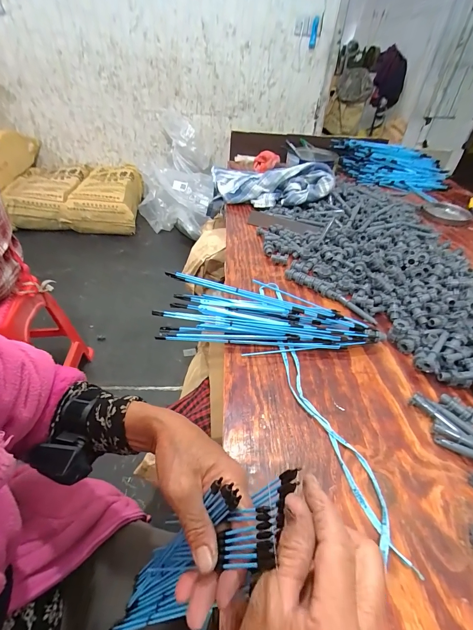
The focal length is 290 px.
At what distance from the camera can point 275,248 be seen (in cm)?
71.6

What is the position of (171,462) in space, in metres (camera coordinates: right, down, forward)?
(-0.056, 0.127, 0.254)

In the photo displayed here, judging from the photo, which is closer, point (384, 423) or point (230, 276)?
point (384, 423)

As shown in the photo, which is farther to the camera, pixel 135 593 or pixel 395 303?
pixel 395 303

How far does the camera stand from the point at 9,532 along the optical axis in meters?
0.252

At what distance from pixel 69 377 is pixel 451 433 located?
485mm

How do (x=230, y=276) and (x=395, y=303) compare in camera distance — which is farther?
(x=230, y=276)

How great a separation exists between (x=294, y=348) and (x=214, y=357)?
265mm

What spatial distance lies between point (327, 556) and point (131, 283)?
202.1 centimetres

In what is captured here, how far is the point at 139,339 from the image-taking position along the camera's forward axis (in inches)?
62.90

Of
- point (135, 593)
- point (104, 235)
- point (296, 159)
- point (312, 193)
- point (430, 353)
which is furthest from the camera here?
point (104, 235)

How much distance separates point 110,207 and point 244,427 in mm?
2513

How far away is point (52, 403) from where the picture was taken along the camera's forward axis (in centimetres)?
33.1

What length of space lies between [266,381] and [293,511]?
247 mm

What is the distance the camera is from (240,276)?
65.0 cm

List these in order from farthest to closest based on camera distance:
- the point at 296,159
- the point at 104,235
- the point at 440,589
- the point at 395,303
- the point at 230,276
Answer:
1. the point at 104,235
2. the point at 296,159
3. the point at 230,276
4. the point at 395,303
5. the point at 440,589

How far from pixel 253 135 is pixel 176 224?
118.1 centimetres

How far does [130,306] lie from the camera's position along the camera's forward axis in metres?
1.816

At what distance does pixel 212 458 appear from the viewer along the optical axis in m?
0.256

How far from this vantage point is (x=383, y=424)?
1.299 feet

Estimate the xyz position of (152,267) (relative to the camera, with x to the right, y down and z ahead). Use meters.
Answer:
(-0.608, -0.349, 2.141)

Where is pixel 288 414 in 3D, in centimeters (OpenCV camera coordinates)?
(7.1, 13.4, 39.9)

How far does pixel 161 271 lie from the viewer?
2.092 m
